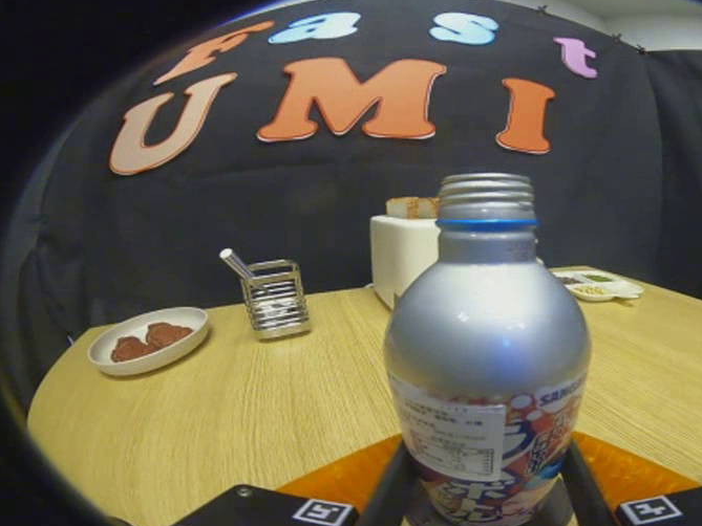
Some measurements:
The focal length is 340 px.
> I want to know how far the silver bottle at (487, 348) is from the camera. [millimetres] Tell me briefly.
The estimated depth of the silver bottle at (487, 348) from the camera is 73 millimetres.
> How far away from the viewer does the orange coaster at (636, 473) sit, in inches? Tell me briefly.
The z-distance from the camera to the orange coaster at (636, 473) is 2.3 inches.
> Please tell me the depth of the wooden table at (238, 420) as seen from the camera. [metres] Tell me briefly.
Seen from the camera, the wooden table at (238, 420) lies at a depth of 0.223 metres.
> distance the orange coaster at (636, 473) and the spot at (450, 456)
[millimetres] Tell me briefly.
Straight-line distance, the orange coaster at (636, 473) to the spot at (450, 456): 63 millimetres.
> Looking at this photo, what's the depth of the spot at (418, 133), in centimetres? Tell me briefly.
The estimated depth of the spot at (418, 133) from the camera is 54.2 centimetres.
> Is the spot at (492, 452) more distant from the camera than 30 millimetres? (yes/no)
Yes.
